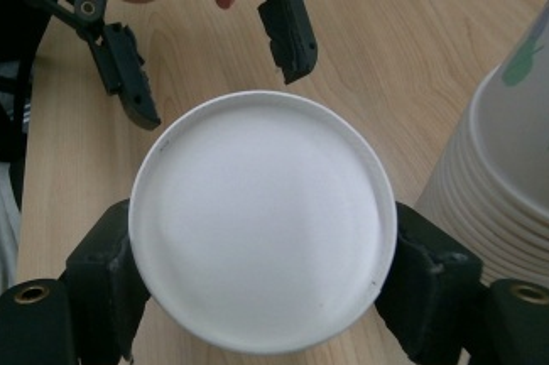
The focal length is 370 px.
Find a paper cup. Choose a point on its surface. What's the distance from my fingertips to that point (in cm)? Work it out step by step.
Where the fingertips would meet: at (254, 223), depth ≈ 11.2 cm
Paper cup: at (262, 212), depth ≈ 7.9 cm
Forward = object depth − fingertip depth = 7.9 − 11.2 = -3.3 cm
Right of the fingertips ≈ -0.1 cm
Down from the fingertips ≈ -0.4 cm
Distance = √(forward² + right² + down²) = √((-3.3)² + (-0.1)² + (-0.4)²) = 3.3 cm
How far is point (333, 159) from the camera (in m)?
0.08
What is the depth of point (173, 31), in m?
0.33
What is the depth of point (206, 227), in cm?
7.9
